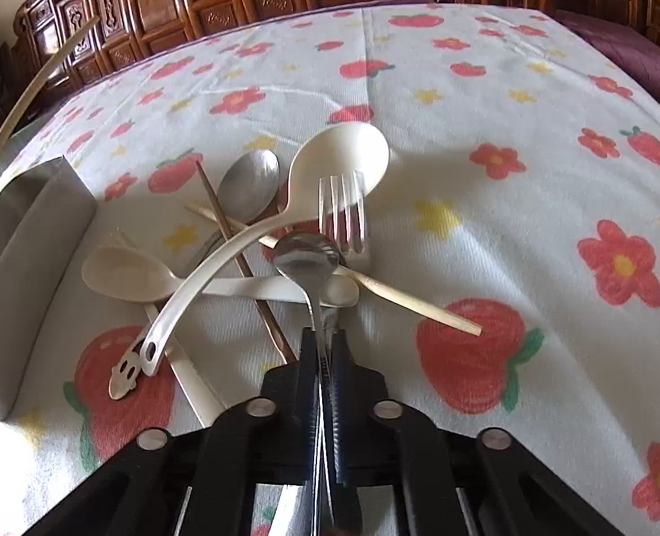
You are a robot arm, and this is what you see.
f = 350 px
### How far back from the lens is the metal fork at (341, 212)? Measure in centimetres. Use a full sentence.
The camera is separated from the metal fork at (341, 212) by 16.9 centimetres.

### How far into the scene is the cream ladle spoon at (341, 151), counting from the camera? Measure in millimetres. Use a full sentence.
The cream ladle spoon at (341, 151) has a depth from the camera of 184 millimetres.

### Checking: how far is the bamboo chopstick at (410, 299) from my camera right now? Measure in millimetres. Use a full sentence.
The bamboo chopstick at (410, 299) is at a depth of 139 millimetres.

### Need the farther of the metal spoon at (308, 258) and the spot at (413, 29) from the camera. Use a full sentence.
Between the metal spoon at (308, 258) and the spot at (413, 29), the more distant from the lens is the spot at (413, 29).

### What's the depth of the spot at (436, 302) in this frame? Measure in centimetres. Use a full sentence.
From the viewpoint of this photo, the spot at (436, 302) is 14.4 centimetres away.

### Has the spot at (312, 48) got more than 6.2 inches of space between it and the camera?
Yes

